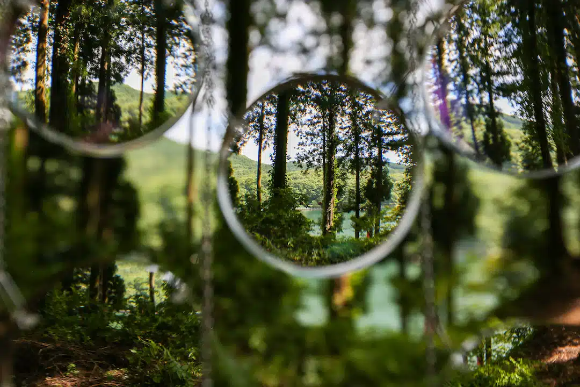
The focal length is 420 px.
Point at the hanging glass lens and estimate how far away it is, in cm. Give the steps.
Pixel: (319, 177)
Endpoints: (226, 134), (411, 219)
Size in the image = sqrt((411 - 226)^2 + (219 - 134)^2) = 204 px
Physical size: about 12.4 cm
Depth = focal length * physical size / size in the image = 420 * 12.4 / 204 = 25.5 cm
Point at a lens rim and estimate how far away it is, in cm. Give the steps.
Pixel: (330, 268)
Endpoints: (218, 160), (410, 228)
Size in the image = sqrt((410 - 218)^2 + (228 - 160)^2) = 204 px
Physical size: about 11.9 cm
Depth = focal length * physical size / size in the image = 420 * 11.9 / 204 = 24.5 cm
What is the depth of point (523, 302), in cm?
24.2
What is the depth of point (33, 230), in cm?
26.2
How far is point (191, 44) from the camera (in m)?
0.262
